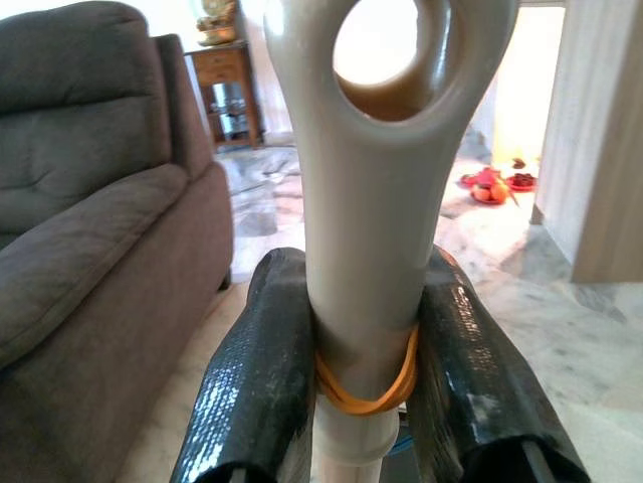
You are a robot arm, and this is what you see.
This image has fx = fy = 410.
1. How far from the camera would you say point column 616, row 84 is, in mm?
about 1013 mm
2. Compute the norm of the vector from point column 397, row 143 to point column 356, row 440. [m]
about 0.064 m
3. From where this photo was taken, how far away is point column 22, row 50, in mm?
about 949 mm
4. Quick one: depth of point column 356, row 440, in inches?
about 3.6 in
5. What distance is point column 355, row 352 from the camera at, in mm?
about 72 mm
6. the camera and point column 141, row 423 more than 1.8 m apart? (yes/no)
no
